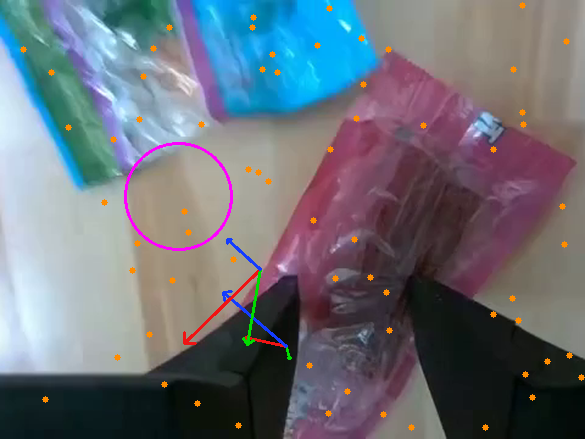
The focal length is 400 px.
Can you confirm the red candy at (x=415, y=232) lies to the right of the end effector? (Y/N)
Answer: Y
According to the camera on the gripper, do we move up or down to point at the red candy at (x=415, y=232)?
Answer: up
